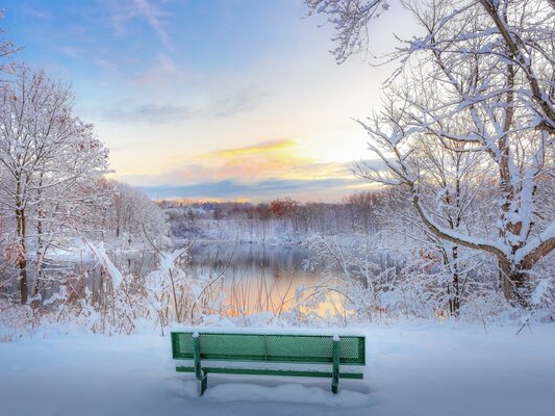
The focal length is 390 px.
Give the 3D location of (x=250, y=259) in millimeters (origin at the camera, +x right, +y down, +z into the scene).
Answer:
(-2353, 4470, 33749)

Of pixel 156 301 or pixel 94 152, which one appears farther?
pixel 94 152

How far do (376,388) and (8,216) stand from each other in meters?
11.6

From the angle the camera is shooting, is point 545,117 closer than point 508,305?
Yes

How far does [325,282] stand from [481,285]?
14.4 feet

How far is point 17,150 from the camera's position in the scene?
11.1 m

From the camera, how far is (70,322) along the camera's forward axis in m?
6.95

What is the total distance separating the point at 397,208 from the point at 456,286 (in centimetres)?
398

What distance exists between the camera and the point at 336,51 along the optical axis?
6.29 metres

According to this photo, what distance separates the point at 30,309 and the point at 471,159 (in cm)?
1050

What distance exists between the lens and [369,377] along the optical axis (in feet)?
12.9

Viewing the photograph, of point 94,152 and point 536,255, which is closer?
point 536,255

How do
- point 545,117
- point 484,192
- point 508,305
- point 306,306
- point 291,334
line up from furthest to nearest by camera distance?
point 484,192 > point 306,306 > point 508,305 > point 545,117 > point 291,334

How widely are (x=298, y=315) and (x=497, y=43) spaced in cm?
605

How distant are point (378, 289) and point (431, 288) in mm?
1923

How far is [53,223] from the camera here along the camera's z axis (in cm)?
1241

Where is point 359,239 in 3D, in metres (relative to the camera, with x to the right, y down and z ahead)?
(2.67, 1.03, 12.71)

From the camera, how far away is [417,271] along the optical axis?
39.9 feet

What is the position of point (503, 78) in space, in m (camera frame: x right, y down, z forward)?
(5.56, -3.19, 9.68)

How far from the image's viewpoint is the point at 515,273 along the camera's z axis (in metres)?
8.48

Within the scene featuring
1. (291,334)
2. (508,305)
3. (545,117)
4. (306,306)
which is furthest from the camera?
(306,306)

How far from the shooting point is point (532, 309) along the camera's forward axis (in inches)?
266

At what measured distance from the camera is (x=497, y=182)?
10.0 meters
